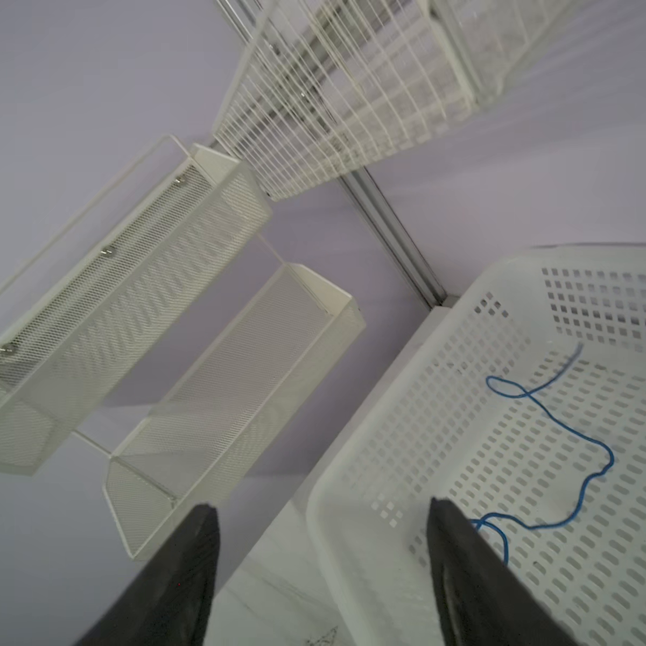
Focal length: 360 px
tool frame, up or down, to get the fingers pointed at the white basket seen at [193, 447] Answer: down
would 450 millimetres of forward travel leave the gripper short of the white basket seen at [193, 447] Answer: no
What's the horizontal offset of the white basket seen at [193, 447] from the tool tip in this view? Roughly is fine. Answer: left 6 inches
